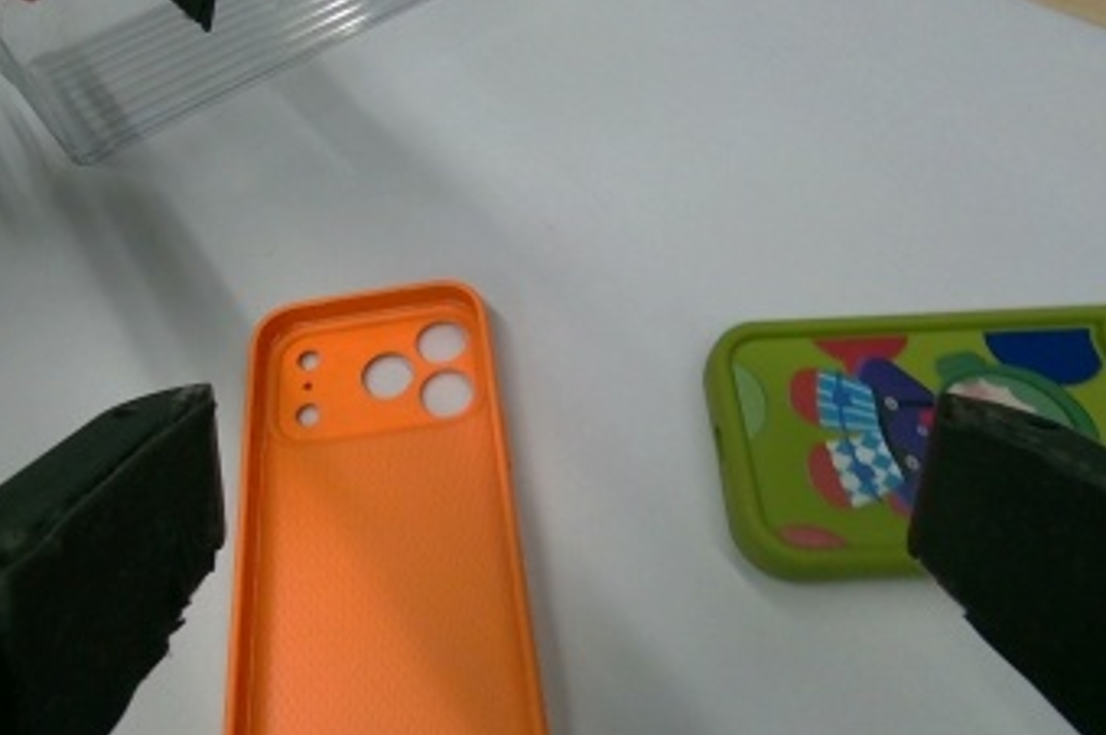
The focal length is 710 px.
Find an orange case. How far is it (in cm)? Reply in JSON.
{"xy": [382, 632], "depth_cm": 18.3}
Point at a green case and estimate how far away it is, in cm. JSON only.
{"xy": [821, 385], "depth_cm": 20.0}
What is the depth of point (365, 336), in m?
0.235
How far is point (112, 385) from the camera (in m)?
0.237
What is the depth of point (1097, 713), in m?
0.066
